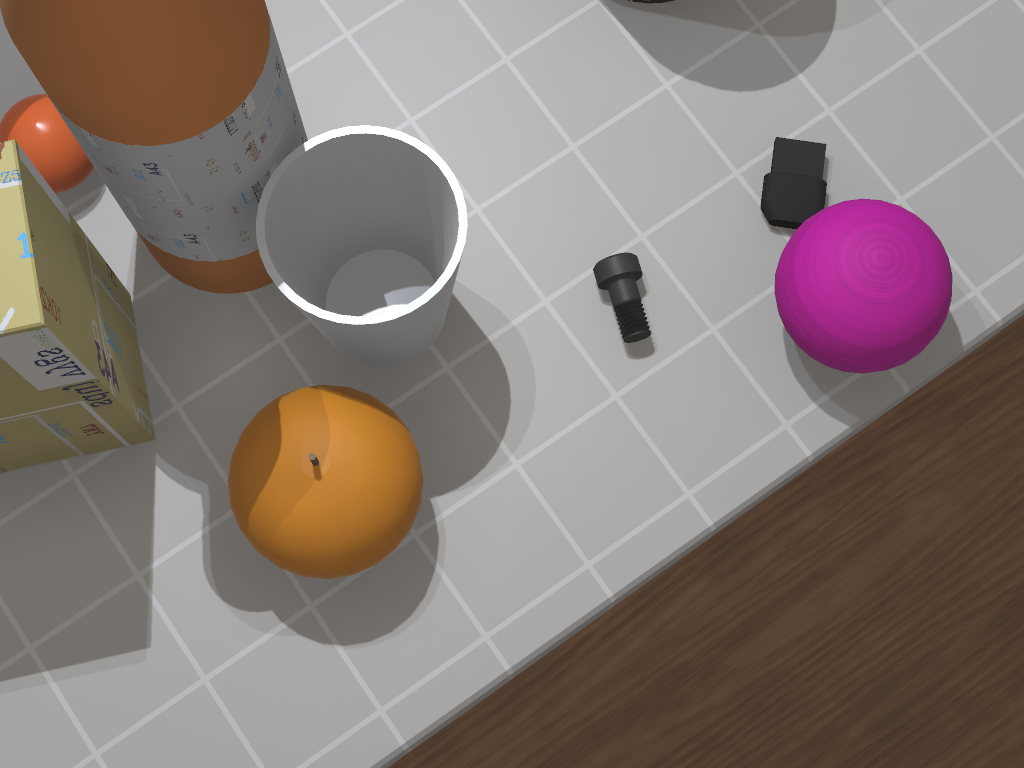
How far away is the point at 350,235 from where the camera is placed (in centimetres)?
63.4

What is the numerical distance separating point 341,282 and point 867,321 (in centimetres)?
20.8

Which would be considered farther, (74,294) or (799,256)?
(799,256)

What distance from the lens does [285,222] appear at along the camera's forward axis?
1.907 feet

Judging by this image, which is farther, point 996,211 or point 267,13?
point 996,211

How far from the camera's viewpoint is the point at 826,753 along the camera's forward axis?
1.315 metres

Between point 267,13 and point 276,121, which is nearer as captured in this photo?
point 267,13

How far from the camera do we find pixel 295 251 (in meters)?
0.598

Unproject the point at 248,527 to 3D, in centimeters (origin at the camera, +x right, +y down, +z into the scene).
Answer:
(-9.5, 5.2, 57.8)

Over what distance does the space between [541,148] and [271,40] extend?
17.4 cm

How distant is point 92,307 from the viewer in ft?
1.851

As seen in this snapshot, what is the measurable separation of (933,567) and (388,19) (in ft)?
2.771

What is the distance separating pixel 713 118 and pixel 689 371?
0.361 ft

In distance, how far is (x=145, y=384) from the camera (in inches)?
25.13

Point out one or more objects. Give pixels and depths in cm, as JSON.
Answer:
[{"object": "cup", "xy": [365, 240], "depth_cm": 64.2}, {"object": "ball", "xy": [863, 286], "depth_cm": 58.4}]

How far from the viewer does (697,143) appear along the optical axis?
66.7 cm

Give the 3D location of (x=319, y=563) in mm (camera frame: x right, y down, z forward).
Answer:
(-69, 64, 575)

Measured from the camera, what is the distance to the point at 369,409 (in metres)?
0.582
